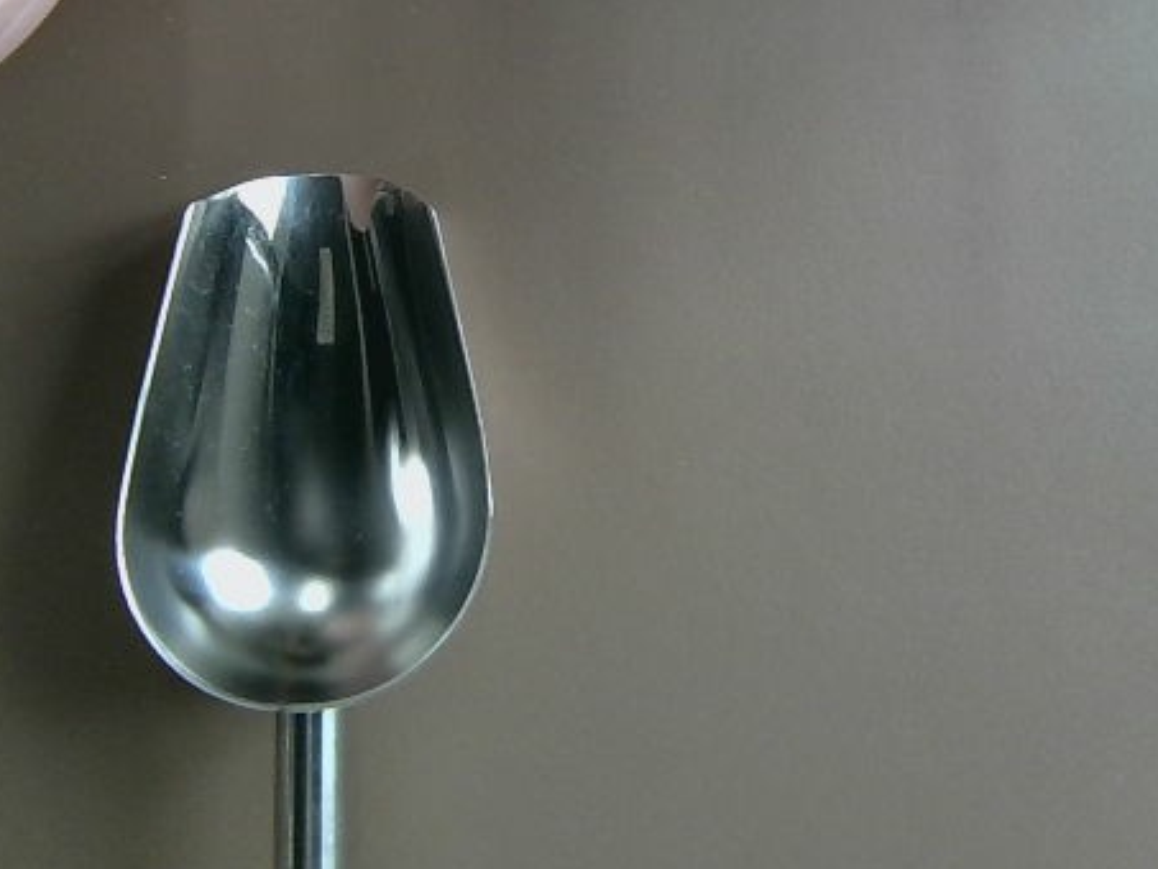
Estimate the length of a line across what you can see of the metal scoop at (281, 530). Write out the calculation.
Real size ≈ 9.9 cm
Opposite edges: (119, 505), (485, 563)
Apparent size = sqrt((485 - 119)^2 + (563 - 505)^2) = 371 px
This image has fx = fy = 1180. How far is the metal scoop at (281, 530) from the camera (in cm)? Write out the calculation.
Distance = focal length * real size / apparent size = 1180 * 9.9 / 371 = 31.5 cm
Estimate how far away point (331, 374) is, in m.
0.337
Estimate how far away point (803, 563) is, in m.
0.368
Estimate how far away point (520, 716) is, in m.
0.359
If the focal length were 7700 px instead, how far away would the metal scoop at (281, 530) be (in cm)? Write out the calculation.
Distance = focal length * real size / apparent size = 7700 * 9.9 / 371 = 205.5 cm
